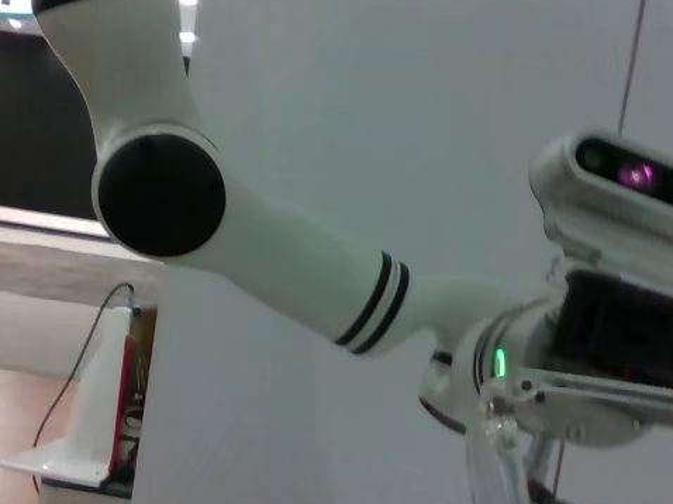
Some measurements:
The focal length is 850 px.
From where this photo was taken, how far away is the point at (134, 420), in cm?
215.3 cm

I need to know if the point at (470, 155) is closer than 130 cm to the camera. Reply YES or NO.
YES

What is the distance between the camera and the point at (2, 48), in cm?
484.2 cm

